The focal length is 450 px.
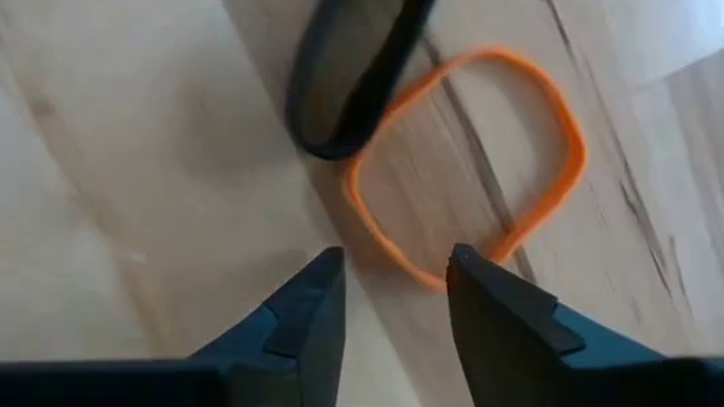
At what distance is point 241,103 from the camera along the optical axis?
10.6cm

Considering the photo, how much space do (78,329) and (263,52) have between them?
0.081 m

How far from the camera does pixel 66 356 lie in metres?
0.111

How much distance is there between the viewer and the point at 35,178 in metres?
0.102

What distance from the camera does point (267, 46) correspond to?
0.105 meters

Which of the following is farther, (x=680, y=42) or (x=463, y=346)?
(x=680, y=42)

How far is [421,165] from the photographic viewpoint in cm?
11.7

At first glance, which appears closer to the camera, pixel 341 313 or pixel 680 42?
pixel 341 313

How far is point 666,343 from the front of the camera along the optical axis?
0.141 m

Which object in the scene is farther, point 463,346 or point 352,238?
point 352,238

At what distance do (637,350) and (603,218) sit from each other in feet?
0.249

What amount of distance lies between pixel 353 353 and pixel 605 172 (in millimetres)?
86

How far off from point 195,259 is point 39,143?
1.70 inches

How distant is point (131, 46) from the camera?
0.327 feet

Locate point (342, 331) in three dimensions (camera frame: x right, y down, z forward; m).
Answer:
(-0.004, 0.026, 0.094)

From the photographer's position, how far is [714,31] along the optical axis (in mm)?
123

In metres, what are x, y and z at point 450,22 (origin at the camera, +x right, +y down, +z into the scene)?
(0.022, -0.045, 0.111)
